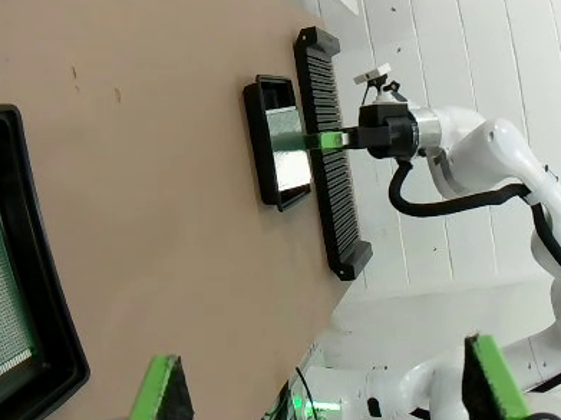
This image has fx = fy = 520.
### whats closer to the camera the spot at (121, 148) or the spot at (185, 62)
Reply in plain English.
The spot at (121, 148) is nearer.

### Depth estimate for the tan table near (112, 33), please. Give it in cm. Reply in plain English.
It's 43.7 centimeters away.

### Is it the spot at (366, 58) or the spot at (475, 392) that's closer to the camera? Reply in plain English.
Closer: the spot at (475, 392)

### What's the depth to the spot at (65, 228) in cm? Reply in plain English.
That's 36.7 centimeters.

